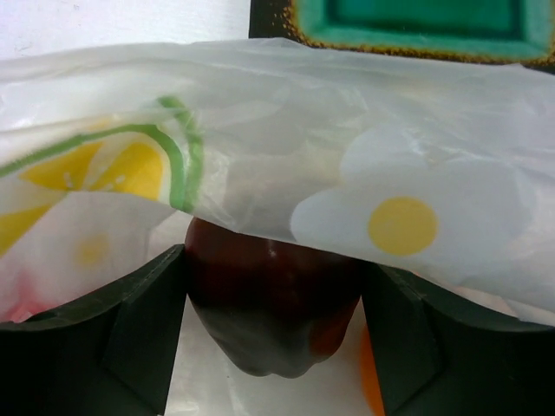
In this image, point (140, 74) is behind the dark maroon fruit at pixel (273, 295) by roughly 0.083 metres.
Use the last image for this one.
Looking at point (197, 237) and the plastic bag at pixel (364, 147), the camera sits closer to point (197, 237).
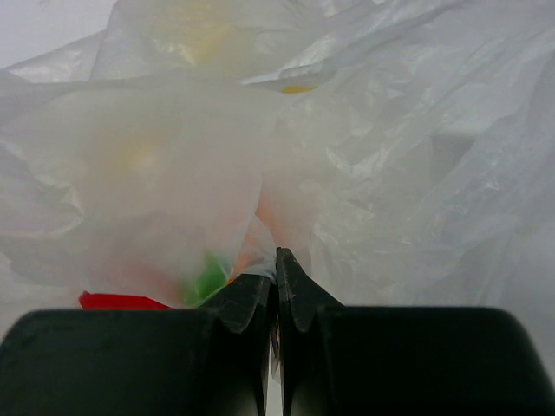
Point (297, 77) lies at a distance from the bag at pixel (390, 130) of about 0.078 metres.
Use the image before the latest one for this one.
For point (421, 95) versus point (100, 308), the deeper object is point (421, 95).
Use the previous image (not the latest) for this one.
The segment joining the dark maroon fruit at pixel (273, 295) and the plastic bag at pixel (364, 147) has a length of 0.106 metres.
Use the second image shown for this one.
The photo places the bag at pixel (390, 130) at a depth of 0.240 metres.
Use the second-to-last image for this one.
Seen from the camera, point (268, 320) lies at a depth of 0.113 metres.
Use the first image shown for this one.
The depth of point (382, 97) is 0.190 metres.
